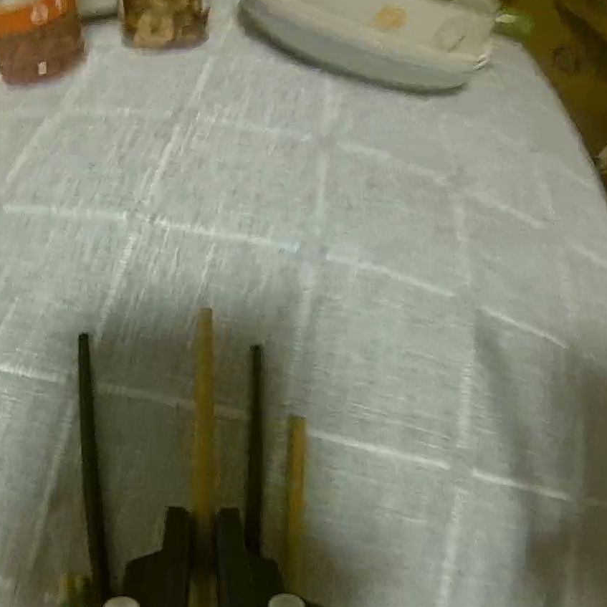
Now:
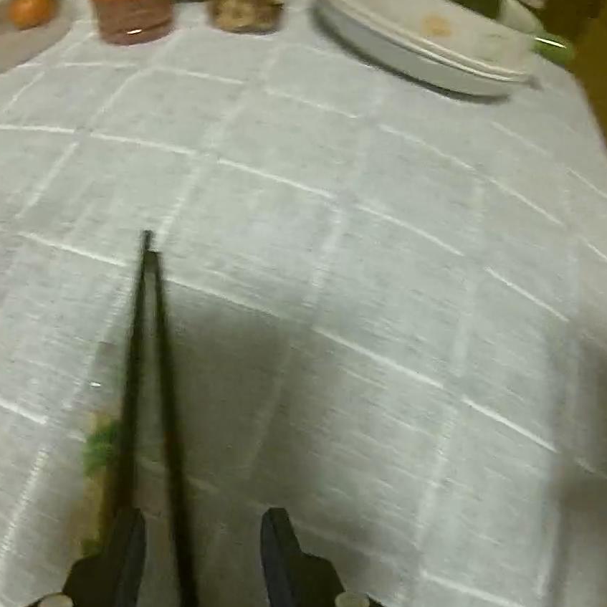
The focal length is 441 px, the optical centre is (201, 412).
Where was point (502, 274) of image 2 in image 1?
[497, 309]
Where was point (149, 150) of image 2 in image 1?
[72, 221]
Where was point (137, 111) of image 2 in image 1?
[53, 169]
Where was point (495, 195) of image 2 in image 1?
[476, 210]
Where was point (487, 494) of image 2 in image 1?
[504, 570]
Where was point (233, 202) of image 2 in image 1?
[181, 277]
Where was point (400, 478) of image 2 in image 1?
[413, 581]
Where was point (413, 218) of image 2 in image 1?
[394, 260]
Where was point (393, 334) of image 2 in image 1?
[390, 416]
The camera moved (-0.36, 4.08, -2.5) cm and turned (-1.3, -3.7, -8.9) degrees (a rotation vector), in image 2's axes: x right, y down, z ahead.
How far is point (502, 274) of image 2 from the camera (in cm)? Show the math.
Match in image 1: (497, 309)
Lens distortion: too large to triangulate
Depth by eye ≈ 17.2 cm
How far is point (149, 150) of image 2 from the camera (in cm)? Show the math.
Match in image 1: (72, 221)
Lens distortion: too large to triangulate
Depth by eye ≈ 19.0 cm
